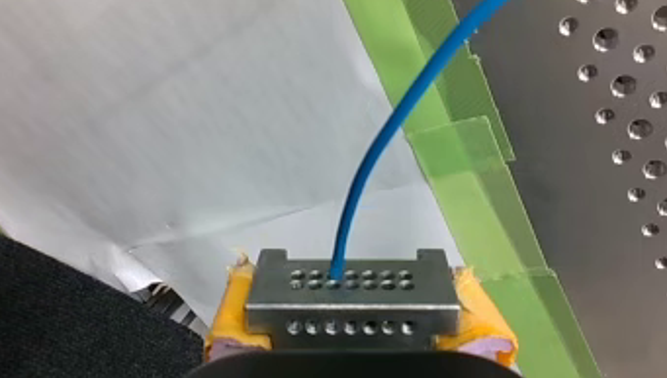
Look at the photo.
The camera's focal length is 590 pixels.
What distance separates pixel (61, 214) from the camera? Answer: Its depth is about 17.5 inches.
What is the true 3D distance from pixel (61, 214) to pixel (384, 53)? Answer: Roughly 12.0 inches.
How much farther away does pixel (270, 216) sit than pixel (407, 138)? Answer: Pixel (270, 216) is 3.2 inches farther back.
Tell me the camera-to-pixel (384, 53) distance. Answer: Pixel (384, 53) sits about 10.0 inches away.
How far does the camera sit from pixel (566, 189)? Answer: Looks like 10.2 inches.
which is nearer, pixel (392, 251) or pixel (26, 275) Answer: The nearer one is pixel (392, 251).
